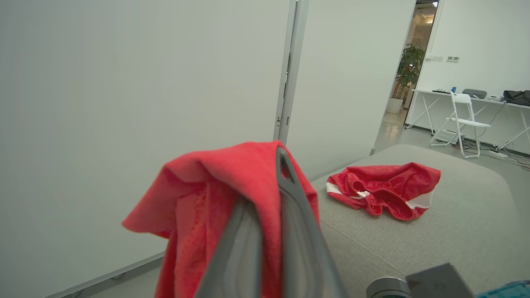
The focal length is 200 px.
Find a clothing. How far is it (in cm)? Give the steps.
Pixel: (392, 188)
Edge pixels: (378, 215), (385, 165)
Apparent size = √((385 − 378)² + (215 − 165)²) = 50 px
True size ≈ 13.2 cm
Distance = focal length × true size / apparent size = 200 × 13.2 / 50 = 52.8 cm
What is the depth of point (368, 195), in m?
0.499
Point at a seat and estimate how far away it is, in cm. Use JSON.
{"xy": [458, 98], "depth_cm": 258.0}
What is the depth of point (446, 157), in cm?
97.9
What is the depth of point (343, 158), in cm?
127.1
